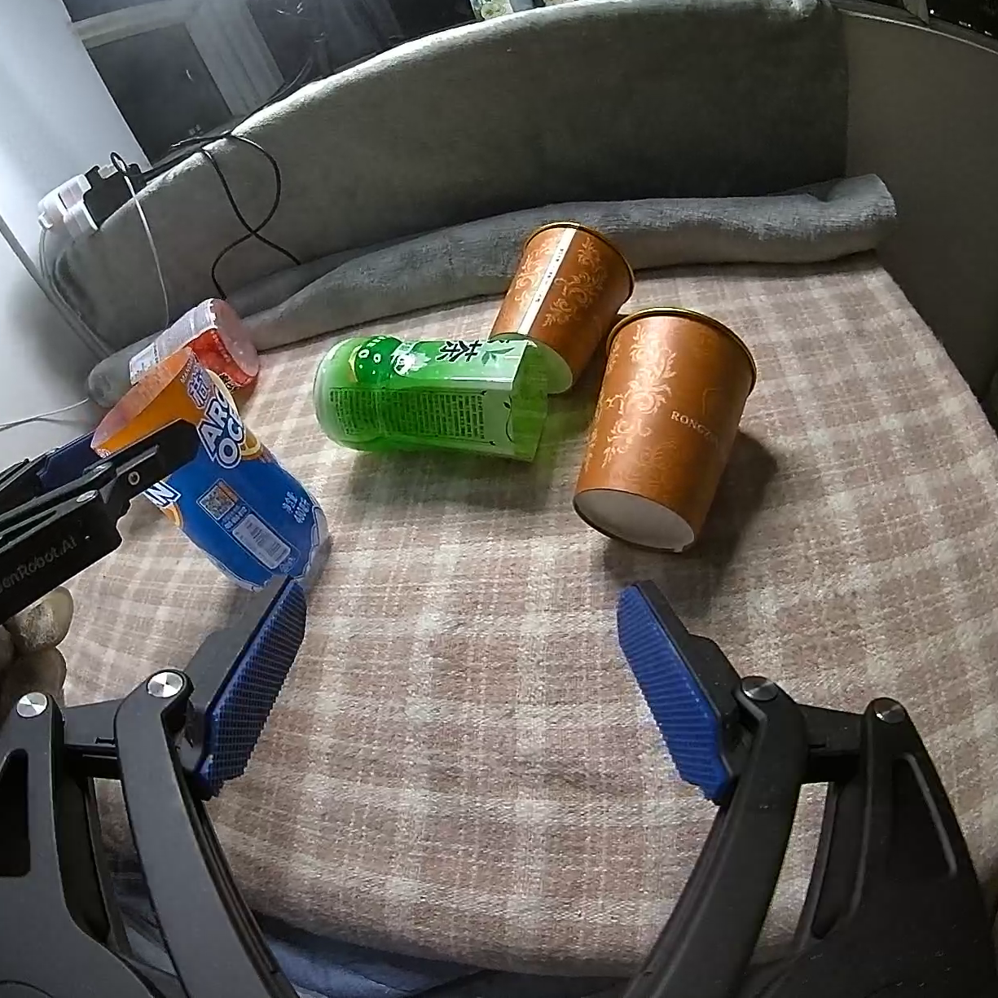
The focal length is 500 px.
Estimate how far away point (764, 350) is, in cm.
24.6
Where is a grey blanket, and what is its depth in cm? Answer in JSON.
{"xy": [700, 94], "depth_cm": 25.7}
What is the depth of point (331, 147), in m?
0.334
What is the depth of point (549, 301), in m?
0.249
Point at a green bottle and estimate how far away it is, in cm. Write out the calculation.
Position in the image: (383, 393)
Edge pixels: (315, 387), (546, 401)
Size in pixels = sqrt((546 - 315)^2 + (401 - 387)^2) = 231 px
Physical size ≈ 12.2 cm
Distance = focal length * physical size / size in pixels = 500 * 12.2 / 231 = 26.4 cm
